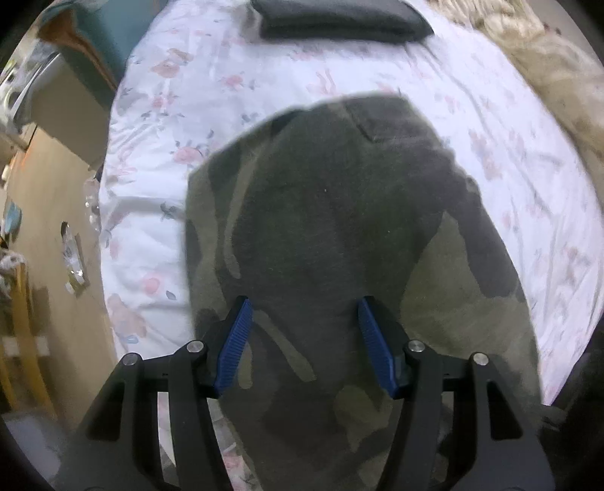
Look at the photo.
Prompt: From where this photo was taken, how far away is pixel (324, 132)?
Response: Approximately 0.13 meters.

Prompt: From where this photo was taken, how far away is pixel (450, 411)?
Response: Approximately 0.10 meters.

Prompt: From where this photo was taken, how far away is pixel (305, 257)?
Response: Approximately 0.12 meters.

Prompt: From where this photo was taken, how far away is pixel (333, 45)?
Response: Approximately 0.24 meters.

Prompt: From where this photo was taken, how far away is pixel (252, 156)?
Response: Approximately 0.14 meters.

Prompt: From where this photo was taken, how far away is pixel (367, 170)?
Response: Approximately 0.13 meters.

